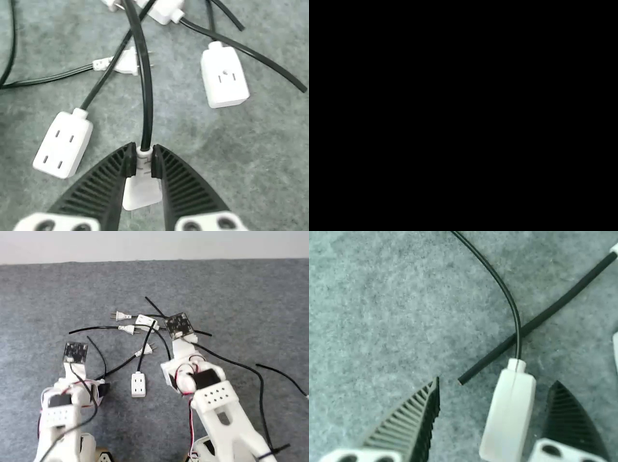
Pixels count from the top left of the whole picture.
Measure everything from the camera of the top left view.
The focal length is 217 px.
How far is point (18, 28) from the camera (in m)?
0.205
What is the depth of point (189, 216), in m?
0.079
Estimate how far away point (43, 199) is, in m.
0.187
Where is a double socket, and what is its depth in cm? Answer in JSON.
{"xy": [63, 144], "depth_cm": 17.1}
